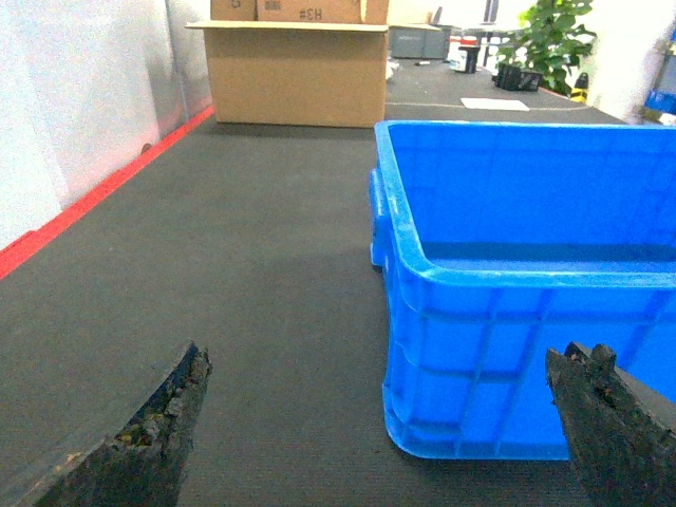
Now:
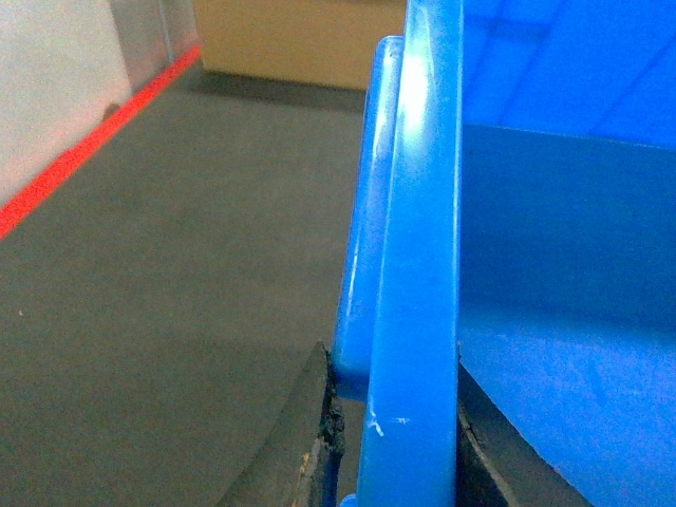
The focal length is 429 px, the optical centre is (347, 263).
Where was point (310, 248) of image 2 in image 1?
[322, 209]
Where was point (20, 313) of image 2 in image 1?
[110, 249]
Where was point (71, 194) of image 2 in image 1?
[129, 191]
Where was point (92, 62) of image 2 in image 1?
[135, 109]
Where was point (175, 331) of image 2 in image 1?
[230, 251]
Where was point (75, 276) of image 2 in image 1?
[146, 229]
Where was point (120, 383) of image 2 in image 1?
[196, 276]
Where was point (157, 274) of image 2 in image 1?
[209, 225]
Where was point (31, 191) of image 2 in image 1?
[96, 192]
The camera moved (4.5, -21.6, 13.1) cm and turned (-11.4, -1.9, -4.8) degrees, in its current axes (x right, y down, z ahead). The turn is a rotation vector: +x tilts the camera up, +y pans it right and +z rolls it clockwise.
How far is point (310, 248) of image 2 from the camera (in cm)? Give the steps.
In image 1: (322, 209)
Lens distortion: small
Without the rotation = (322, 209) rotated by (11.4, 1.9, 4.8) degrees = (344, 118)
Parallax in y = 118 - 248 = -130 px
Pixels from centre = 118 - 263 = -145 px
Depth = (focal length * move down - pixels from centre * move ahead) / parallax = (429 * (-21.6) - (-145) * 13.1) / (-130) = (-9266.4 - (-1899.5)) / (-130) = -7366.9 / (-130) = 56.7 cm
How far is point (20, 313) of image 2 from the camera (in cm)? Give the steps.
In image 1: (110, 249)
Lens distortion: small
Without the rotation = (110, 249) rotated by (11.4, 1.9, 4.8) degrees = (127, 143)
Parallax in y = 143 - 313 = -170 px
Pixels from centre = 143 - 263 = -120 px
Depth = (focal length * move down - pixels from centre * move ahead) / parallax = (429 * (-21.6) - (-120) * 13.1) / (-170) = (-9266.4 - (-1572)) / (-170) = -7694.4 / (-170) = 45.3 cm
